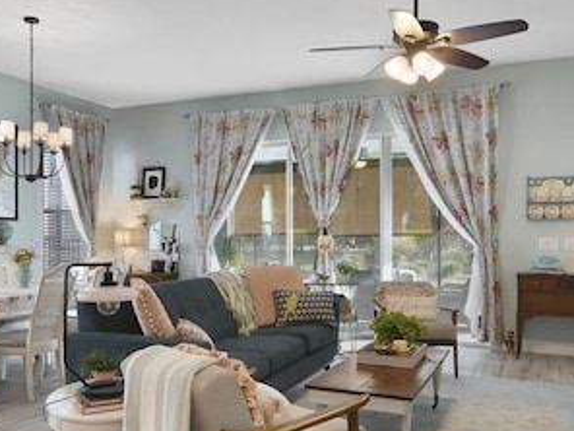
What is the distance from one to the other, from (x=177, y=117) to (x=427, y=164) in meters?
3.39

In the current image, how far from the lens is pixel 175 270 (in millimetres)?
7758

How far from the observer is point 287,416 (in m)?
2.13

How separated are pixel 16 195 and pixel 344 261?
152 inches

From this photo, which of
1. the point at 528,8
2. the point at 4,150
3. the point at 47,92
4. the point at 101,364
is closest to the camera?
the point at 101,364

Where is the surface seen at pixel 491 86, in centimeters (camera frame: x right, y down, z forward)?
(212, -133, 632)

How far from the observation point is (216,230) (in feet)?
24.9

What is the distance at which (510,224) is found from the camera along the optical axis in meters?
6.32

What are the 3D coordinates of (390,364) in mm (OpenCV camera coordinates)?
(655, 950, 3745)

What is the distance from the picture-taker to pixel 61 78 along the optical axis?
22.2 feet

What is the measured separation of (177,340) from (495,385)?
274 cm

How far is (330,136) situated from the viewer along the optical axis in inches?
276

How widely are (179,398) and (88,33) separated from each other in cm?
432

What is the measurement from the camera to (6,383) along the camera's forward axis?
4784mm

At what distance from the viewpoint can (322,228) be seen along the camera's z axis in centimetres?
706

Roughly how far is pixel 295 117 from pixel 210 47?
69.8 inches

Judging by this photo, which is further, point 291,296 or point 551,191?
point 551,191

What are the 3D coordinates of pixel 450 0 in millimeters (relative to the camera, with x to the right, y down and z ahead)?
(1231, -1611, 4610)

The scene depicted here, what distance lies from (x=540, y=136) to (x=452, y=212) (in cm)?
115

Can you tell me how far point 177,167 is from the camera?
26.0 ft

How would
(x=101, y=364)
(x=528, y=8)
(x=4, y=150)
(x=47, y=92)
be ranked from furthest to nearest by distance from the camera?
(x=47, y=92) → (x=4, y=150) → (x=528, y=8) → (x=101, y=364)

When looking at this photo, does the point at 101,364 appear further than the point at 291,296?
No
